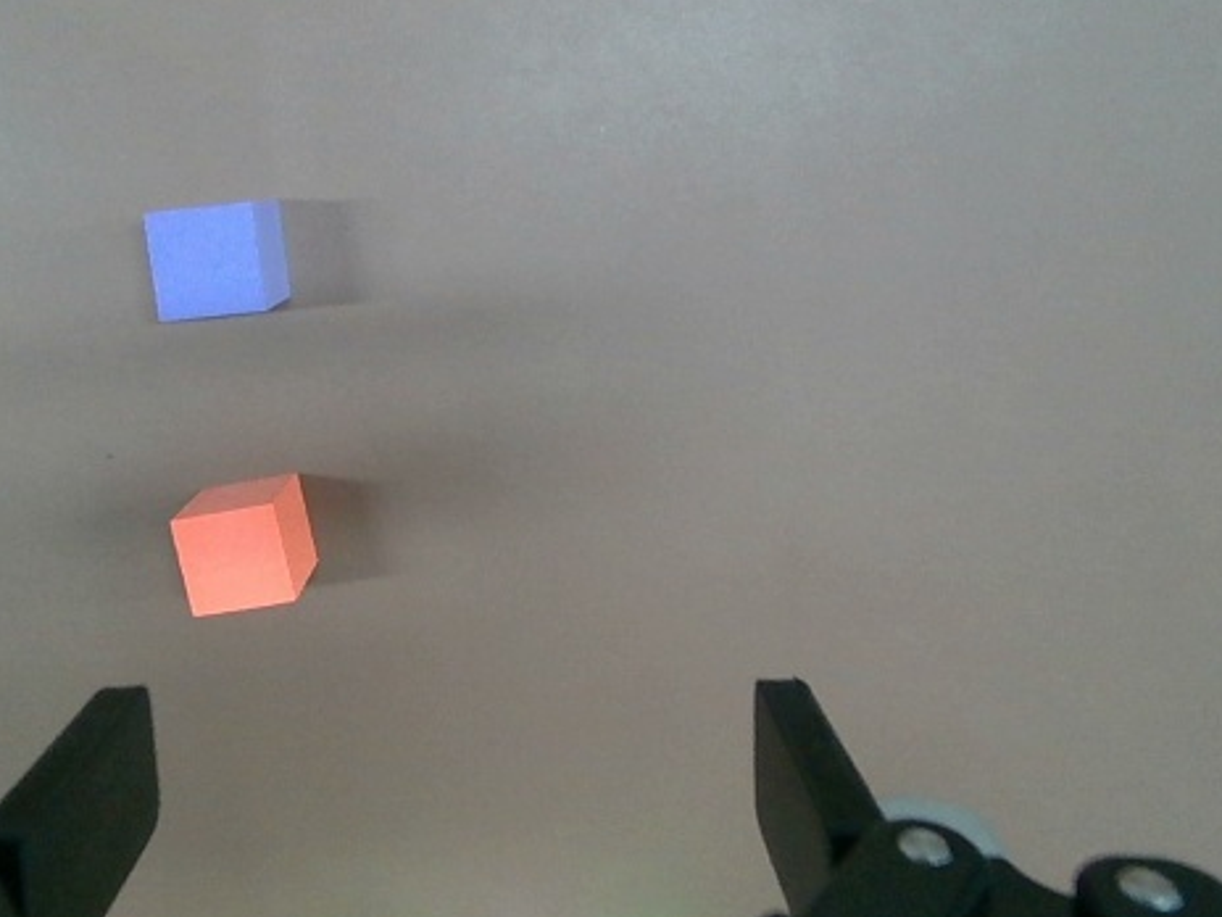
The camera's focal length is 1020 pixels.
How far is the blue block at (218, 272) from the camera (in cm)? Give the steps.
Actual size ≈ 5.8 cm
Edges: (211, 208), (224, 315)
Size in pixels = √((224 - 211)² + (315 - 208)²) = 108 px
Depth = focal length × actual size / size in pixels = 1020 × 5.8 / 108 = 54.8 cm
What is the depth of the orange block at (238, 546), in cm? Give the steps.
Actual size ≈ 7.5 cm
Edges: (179, 557), (309, 534)
Size in pixels = √((309 - 179)² + (557 - 534)²) = 132 px
Depth = focal length × actual size / size in pixels = 1020 × 7.5 / 132 = 58.0 cm
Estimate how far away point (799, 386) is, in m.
0.621
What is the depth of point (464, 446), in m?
0.633
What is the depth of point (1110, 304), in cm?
60.8
